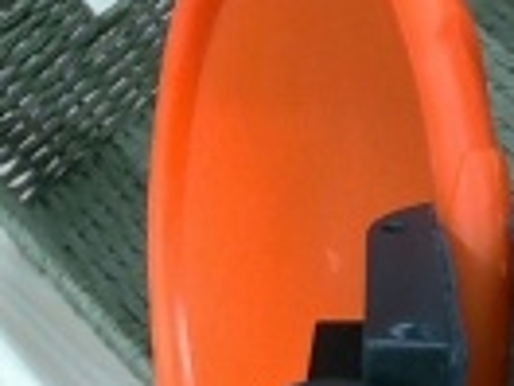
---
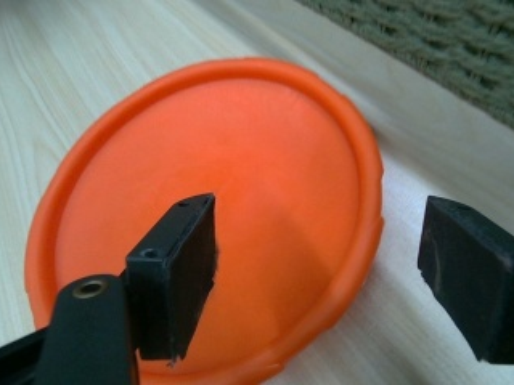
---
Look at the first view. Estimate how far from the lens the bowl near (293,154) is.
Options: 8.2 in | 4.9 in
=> 8.2 in
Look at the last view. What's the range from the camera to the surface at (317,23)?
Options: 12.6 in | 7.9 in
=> 7.9 in
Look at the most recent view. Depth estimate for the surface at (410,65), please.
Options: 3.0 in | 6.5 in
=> 6.5 in
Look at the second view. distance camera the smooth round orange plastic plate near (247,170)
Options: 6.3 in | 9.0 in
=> 6.3 in
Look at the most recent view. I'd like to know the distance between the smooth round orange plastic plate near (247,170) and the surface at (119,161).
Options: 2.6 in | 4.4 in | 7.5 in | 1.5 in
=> 2.6 in
